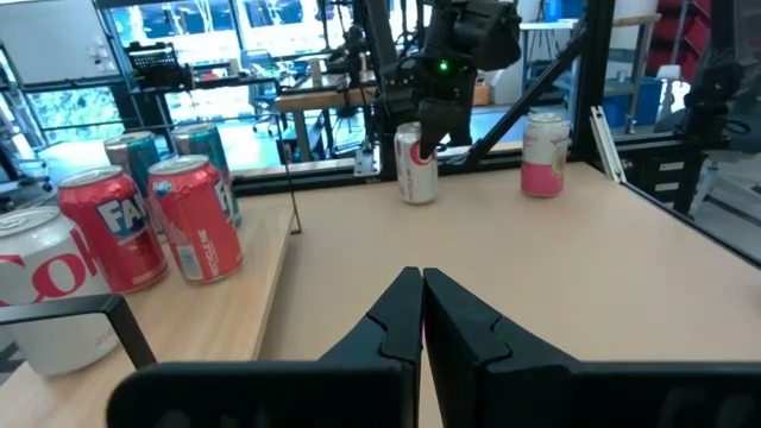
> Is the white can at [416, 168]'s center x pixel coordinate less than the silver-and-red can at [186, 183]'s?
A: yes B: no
B
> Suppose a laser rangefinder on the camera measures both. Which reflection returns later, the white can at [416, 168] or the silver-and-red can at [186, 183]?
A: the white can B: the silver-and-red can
A
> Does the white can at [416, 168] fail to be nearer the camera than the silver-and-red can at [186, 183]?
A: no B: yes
B
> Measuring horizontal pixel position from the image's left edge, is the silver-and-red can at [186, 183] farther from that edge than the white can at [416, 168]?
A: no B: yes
A
